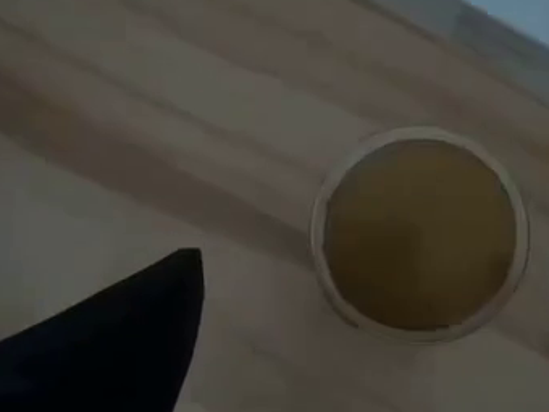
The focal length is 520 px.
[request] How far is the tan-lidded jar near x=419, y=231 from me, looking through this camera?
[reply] roughly 138 mm
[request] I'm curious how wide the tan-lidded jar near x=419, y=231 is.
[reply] roughly 57 mm
